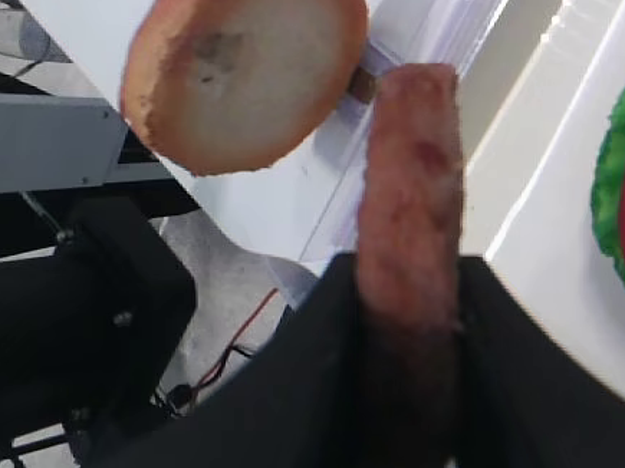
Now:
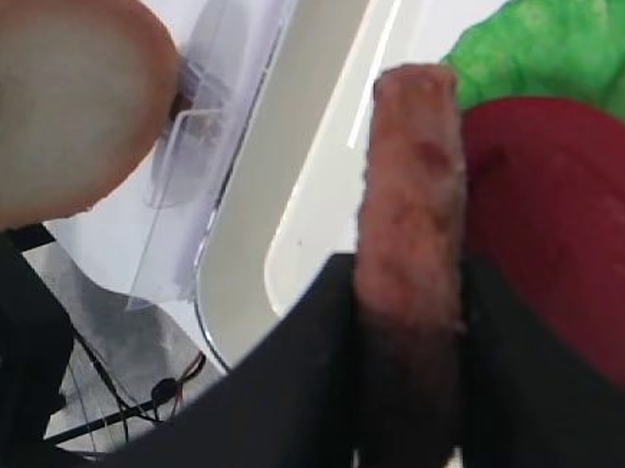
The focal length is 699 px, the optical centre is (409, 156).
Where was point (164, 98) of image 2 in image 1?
[347, 70]
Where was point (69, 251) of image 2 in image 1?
[213, 218]
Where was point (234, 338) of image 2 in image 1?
hidden
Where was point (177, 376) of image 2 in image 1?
[193, 383]
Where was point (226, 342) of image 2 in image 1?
hidden
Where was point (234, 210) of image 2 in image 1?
hidden
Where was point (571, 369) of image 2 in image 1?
on the gripper
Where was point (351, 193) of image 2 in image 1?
[535, 163]
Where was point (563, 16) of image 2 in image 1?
out of view
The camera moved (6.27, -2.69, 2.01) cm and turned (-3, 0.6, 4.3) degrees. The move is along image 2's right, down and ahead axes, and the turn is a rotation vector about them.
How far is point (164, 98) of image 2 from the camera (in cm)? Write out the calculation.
In image 1: (347, 70)
Lens distortion: small
With the camera's turn undone = (347, 70) rotated by (3, -0.6, -4.3) degrees = (331, 38)
Disparity in x = 331 − 164 = 167 px
Pixels from centre = 331 − 409 = -78 px
Depth = (focal length × move right − pixels from centre × move ahead) / disparity = (699 × 6.27 − (-78) × 2.01) / 167 = (4382.73 − (-156.78)) / 167 = 4539.51 / 167 = 27.2 cm
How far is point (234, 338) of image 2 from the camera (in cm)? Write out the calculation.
In image 1: hidden, so can't triangulate
Estimated depth ≈ 25.9 cm
